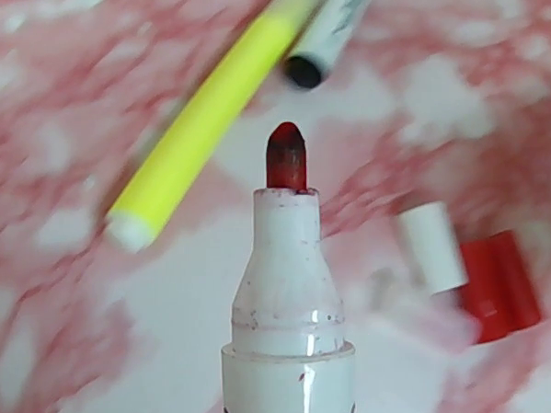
The white cap seen at 425,228 lies, in relation to the yellow highlighter seen at 164,179, on the right side of it in the image.
For the yellow highlighter seen at 164,179 to get to the red cap seen at 499,297, it must be dragged across the image to the right.
The vertical direction in the picture that takes the red cap seen at 499,297 to the white cap seen at 425,228 is up.
The red cap seen at 499,297 is the target; the vertical direction the yellow highlighter seen at 164,179 needs to travel in the image is down.
